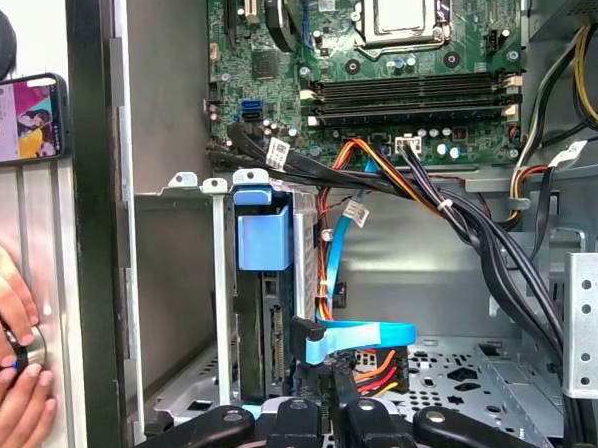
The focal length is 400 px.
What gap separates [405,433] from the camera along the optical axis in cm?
9.4

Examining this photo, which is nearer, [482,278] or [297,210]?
[297,210]

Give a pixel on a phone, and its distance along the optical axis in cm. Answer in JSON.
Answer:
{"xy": [21, 118], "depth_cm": 37.3}

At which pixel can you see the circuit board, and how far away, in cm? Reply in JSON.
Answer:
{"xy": [381, 68], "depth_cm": 30.9}

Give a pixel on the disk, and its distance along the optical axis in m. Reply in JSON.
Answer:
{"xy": [263, 319], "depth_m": 0.196}

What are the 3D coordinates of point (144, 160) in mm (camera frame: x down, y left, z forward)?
(-38, 93, 239)

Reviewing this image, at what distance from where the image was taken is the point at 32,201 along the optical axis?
1.279 feet

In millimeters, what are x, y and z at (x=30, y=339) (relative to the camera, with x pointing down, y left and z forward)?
(112, 261, 381)

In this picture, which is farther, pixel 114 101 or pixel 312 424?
pixel 114 101

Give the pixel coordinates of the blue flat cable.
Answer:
(366,336)

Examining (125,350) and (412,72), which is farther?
(412,72)

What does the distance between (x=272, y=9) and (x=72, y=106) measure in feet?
0.461

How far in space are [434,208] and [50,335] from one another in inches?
15.20

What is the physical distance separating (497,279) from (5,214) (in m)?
0.445

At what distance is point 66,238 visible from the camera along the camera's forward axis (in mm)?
384

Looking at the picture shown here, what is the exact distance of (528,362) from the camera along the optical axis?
0.292 meters

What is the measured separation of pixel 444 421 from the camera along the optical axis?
0.340ft

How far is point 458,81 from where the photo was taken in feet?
0.962

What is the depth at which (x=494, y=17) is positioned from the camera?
29.3cm

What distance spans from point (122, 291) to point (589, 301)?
205mm

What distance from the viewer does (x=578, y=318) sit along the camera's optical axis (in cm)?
16.0
